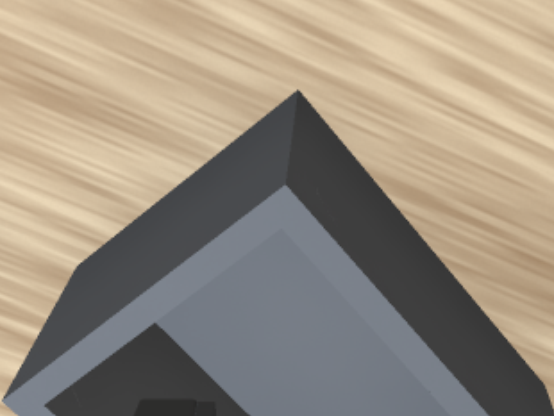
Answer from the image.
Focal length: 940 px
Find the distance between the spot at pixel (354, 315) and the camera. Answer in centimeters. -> 24.9 cm.
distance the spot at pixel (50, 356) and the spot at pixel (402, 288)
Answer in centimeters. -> 7.4 cm.
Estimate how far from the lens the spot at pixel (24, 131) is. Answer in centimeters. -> 23.7 cm.
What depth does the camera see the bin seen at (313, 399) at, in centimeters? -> 26.0 cm.
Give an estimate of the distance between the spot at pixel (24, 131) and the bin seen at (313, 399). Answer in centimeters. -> 10.5 cm.
